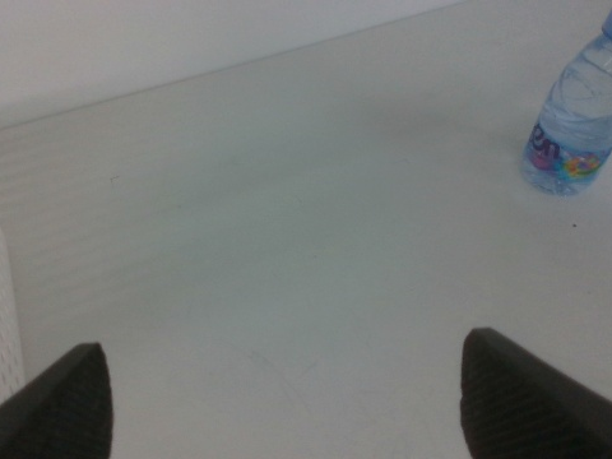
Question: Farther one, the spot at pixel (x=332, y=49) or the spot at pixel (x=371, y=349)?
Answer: the spot at pixel (x=332, y=49)

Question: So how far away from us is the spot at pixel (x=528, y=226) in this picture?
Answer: ~506mm

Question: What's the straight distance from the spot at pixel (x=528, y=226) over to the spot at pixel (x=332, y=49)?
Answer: ~314mm

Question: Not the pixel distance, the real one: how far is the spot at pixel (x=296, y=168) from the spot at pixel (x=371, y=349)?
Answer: ~200mm

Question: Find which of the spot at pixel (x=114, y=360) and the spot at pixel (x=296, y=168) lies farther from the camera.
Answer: the spot at pixel (x=296, y=168)

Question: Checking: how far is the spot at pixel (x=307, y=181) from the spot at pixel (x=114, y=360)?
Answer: ~235mm

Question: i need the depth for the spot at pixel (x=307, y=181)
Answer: ~541mm

